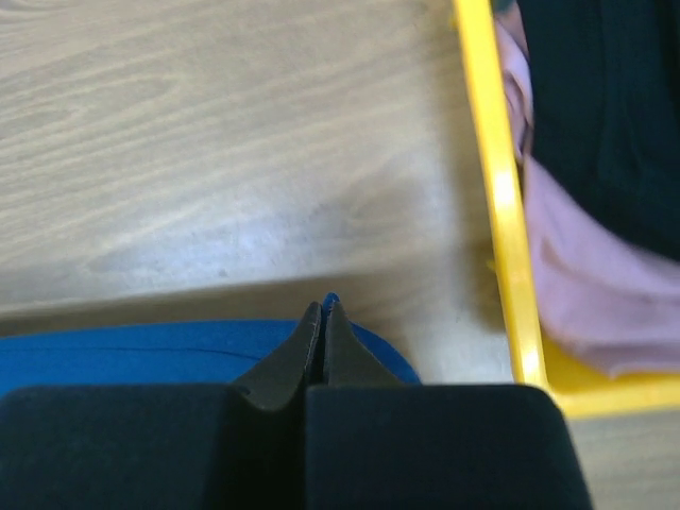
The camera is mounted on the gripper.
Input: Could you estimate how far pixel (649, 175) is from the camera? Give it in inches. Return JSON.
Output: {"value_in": 6.4}
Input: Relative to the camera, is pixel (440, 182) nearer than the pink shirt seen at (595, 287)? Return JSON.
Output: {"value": false}
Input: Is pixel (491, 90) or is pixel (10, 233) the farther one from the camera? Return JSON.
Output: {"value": "pixel (10, 233)"}
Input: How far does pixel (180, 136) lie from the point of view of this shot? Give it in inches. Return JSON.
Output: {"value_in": 9.7}
